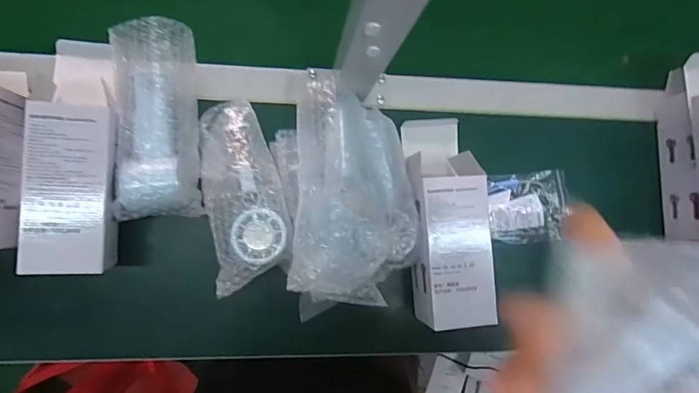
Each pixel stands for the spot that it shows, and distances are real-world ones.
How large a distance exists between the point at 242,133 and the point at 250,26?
9.12 inches

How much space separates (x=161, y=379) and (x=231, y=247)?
797 mm

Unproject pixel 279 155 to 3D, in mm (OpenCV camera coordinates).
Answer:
(-79, -46, 499)

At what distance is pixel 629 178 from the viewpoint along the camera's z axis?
2.025 feet

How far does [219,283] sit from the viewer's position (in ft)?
1.50

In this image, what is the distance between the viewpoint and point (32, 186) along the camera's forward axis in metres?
0.41

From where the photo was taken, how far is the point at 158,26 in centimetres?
44.6

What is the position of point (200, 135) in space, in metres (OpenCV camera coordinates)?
(-0.166, -0.067, 0.493)

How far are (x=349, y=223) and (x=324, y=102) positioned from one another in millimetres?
124

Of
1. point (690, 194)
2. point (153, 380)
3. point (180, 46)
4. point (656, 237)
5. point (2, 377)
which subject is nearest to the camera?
point (180, 46)

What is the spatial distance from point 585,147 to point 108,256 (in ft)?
2.19

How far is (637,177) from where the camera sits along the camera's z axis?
0.60 m

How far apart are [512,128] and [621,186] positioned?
0.22 metres

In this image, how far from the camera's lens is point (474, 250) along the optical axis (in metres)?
0.47

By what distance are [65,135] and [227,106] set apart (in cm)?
15.8

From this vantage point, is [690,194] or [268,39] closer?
[690,194]

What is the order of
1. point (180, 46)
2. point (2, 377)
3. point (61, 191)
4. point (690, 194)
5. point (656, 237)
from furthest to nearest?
point (2, 377) → point (656, 237) → point (690, 194) → point (180, 46) → point (61, 191)

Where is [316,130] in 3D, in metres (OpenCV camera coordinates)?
(-0.033, -0.066, 0.447)

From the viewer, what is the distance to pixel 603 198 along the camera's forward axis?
2.161ft

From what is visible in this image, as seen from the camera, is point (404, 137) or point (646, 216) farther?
point (646, 216)

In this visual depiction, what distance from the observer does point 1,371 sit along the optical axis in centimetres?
119.3

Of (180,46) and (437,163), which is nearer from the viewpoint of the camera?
(180,46)

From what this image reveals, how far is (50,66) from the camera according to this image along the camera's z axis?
1.559 feet
